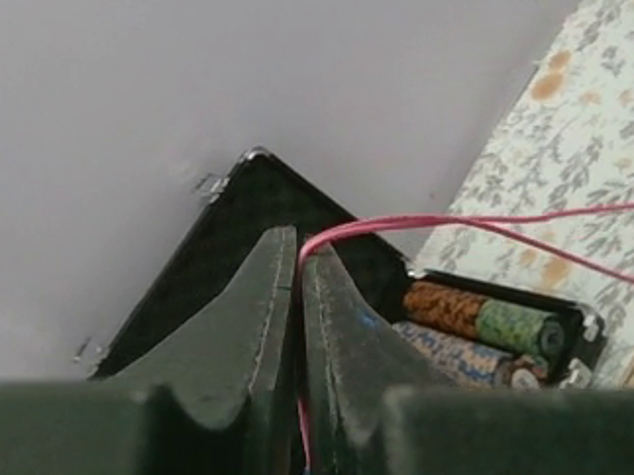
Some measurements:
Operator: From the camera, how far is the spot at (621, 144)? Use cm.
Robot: 73.6
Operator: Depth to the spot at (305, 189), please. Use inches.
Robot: 29.2
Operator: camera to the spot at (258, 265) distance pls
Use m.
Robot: 0.123
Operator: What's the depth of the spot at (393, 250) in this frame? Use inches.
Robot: 30.6
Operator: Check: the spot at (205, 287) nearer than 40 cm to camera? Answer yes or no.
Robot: no
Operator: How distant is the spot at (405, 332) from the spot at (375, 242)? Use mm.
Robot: 99
